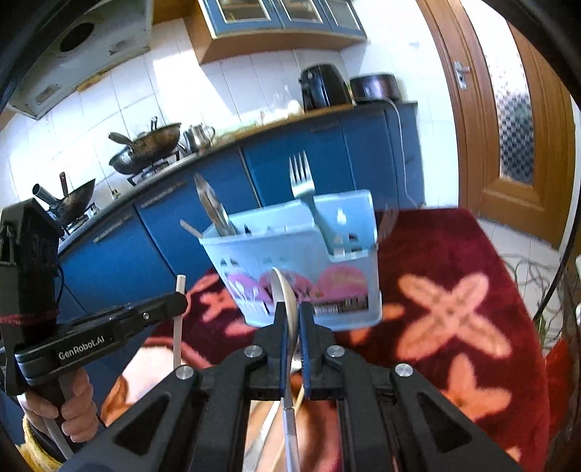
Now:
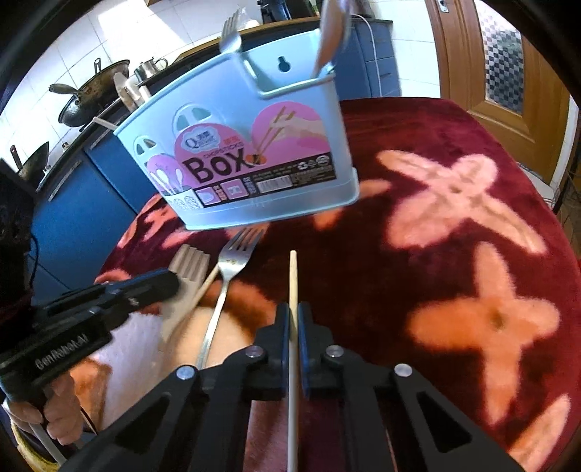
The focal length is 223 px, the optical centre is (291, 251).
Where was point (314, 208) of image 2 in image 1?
[351, 326]
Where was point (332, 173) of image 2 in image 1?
[366, 307]
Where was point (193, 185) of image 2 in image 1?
[264, 300]
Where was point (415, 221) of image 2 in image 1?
[416, 340]
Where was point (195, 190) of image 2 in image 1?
[265, 302]
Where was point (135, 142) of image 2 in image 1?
[220, 256]
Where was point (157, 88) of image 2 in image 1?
[209, 164]
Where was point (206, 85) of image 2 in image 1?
[292, 244]
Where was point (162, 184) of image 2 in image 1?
[237, 291]
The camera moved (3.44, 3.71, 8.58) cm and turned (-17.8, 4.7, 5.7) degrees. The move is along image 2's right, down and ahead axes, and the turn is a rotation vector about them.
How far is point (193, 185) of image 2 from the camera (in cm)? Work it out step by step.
In image 1: (264, 300)
Lens distortion: too large to triangulate
Depth ≈ 17.3 cm
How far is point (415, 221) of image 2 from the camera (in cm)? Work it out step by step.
In image 1: (416, 340)
Lens distortion: too large to triangulate
Depth ≈ 14.0 cm
